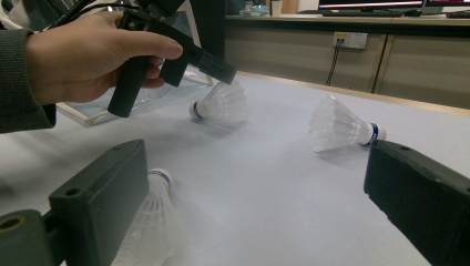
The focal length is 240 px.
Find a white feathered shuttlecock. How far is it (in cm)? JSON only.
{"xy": [222, 105], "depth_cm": 31.4}
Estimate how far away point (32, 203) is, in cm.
20.5
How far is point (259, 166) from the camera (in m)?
0.246
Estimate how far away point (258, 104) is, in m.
0.394
